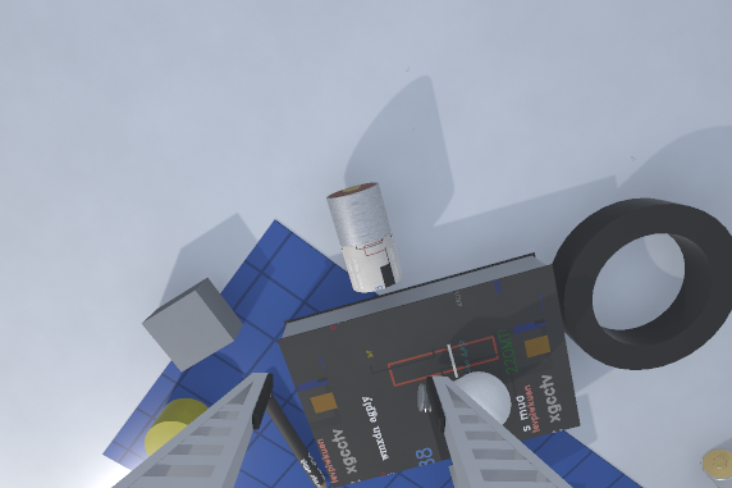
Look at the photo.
Q: Along the tool's pointing axis, how far past the tip is the roll of tape @ (691, 302) (meters)?
A: 0.159
Q: Side offset from my fingertips to the bulb @ (479, 391) (meters)?
A: 0.075 to the right
Q: From the wrist camera view, is the cylinder @ (172, 422) on the gripper's left side? Answer yes or no.
A: yes
Q: How far is the bulb @ (479, 391) beyond where the jaws currently end, along the gripper axis (meters)?
A: 0.116
Q: Tell me whether the pen @ (296, 445) is left or right of the end effector.
A: left
Q: If I wanted my jaws lined up with the book @ (420, 337), how far would I slide sideways (meters)?
A: 0.043 to the right
Q: In end-effector terms, how much left/right and up/down until the tool tip points at the battery @ (365, 237) (meters)?
A: 0.007 to the right; 0.014 up
